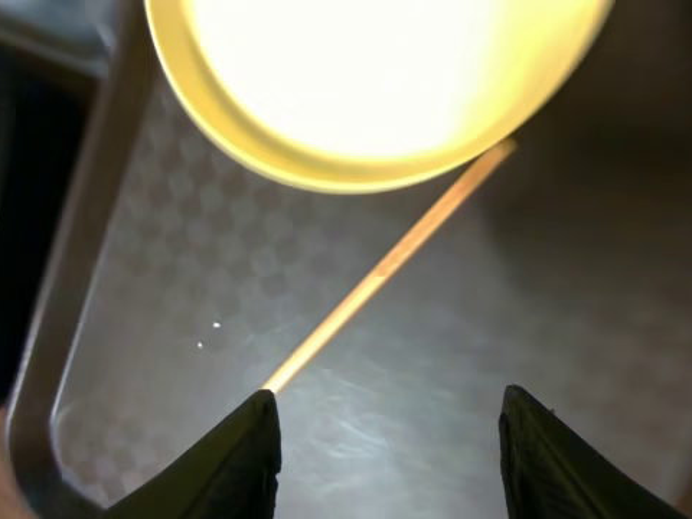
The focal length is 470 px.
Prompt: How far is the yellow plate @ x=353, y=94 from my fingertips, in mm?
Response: 149 mm

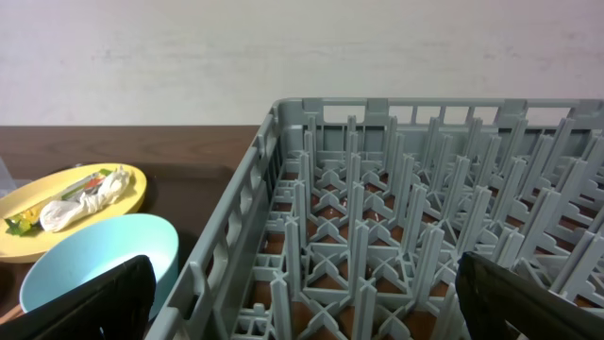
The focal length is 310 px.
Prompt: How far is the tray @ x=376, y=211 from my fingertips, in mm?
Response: 296 mm

